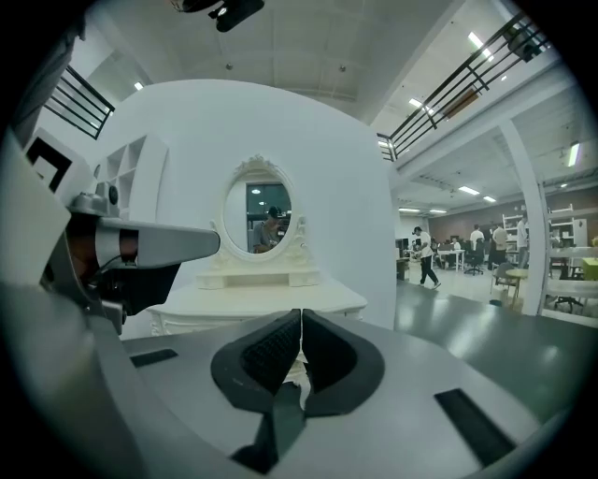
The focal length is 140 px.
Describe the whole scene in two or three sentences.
A fisheye view looks past dark gripper jaws toward a white vanity with an ornate oval mirror, set against a curved white wall. To the right is a large open workspace where several people are standing or walking among desks and chairs. Black railings run along an upper level on both sides.

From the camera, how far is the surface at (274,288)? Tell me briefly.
0.772 meters.

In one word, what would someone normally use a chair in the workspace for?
Sitting

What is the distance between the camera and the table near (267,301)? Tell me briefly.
0.589 meters or so.

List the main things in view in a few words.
Gripper, vanity, mirror, people, chairs, railings, ceiling lights

